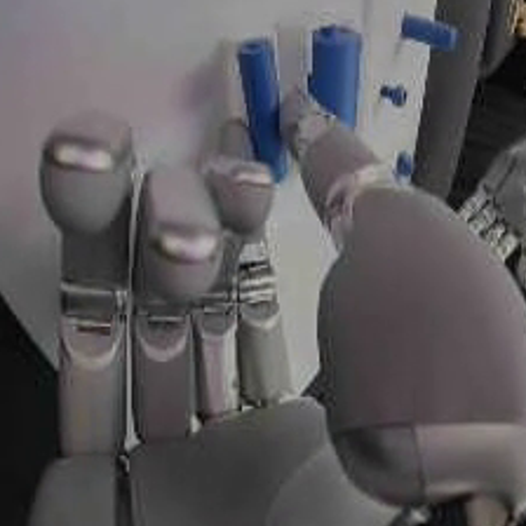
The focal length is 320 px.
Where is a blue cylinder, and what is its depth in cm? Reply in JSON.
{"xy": [334, 62], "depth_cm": 14.6}
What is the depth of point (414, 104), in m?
0.330
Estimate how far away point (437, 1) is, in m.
0.303
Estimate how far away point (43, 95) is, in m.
0.081
